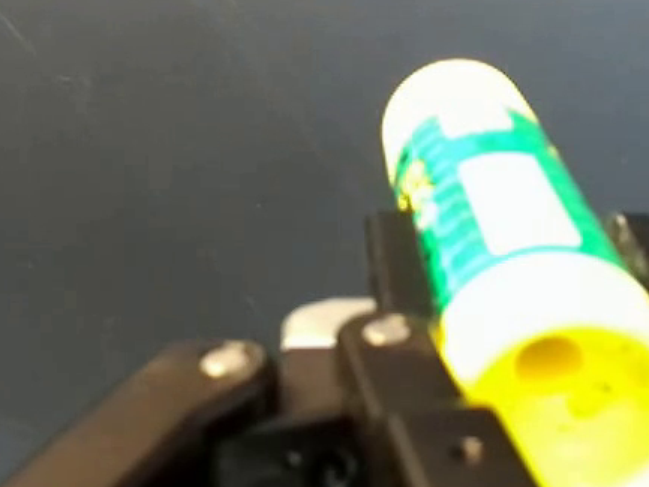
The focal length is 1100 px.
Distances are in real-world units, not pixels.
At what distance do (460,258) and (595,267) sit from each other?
1.7 cm

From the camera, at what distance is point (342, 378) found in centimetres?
12.5

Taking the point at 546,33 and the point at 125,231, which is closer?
the point at 546,33

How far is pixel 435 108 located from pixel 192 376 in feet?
0.281

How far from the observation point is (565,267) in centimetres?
13.8

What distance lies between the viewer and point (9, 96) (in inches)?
13.92

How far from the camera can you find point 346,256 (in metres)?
0.372

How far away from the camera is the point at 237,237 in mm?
370

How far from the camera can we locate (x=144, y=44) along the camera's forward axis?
34.6cm

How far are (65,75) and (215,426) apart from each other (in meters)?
0.260

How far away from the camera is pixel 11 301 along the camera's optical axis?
14.95 inches

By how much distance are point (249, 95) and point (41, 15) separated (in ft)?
0.231

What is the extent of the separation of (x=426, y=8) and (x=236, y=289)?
0.376ft

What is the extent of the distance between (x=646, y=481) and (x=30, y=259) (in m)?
0.274

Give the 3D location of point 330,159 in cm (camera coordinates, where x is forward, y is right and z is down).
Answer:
(35.9, 0.2, -2.8)

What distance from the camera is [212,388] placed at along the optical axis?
0.116m

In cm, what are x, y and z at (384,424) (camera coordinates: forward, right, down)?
(10.5, 0.6, 1.7)

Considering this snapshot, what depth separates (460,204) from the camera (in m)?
0.157

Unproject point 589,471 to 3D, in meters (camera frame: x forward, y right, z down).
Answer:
(0.143, 0.034, 0.029)
